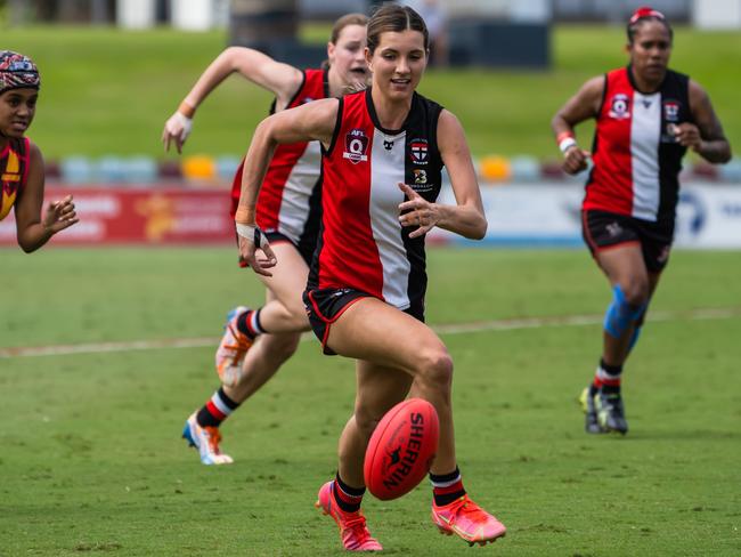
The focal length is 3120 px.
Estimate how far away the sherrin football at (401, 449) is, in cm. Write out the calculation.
Endpoints: (421, 398), (381, 500)
Actual size ~ 40.7 cm
Apparent size = sqrt((421 - 381)**2 + (500 - 398)**2) = 110 px
Depth = focal length * actual size / apparent size = 3120 * 40.7 / 110 = 1154.4 cm
